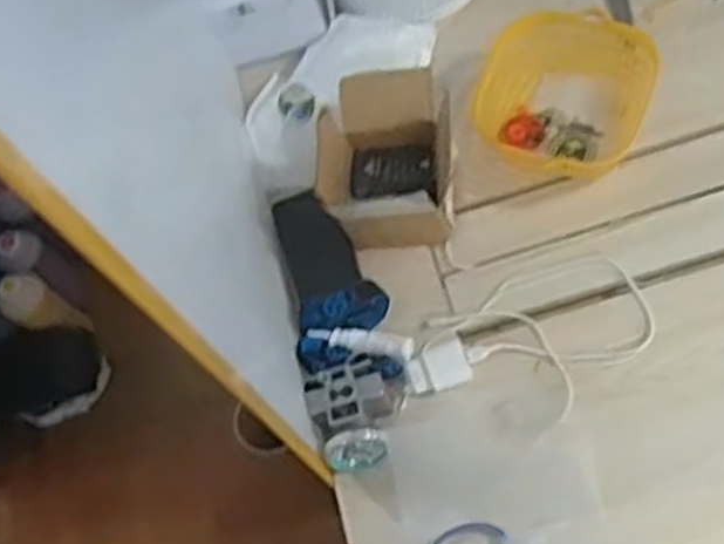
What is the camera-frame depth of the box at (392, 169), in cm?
90.5
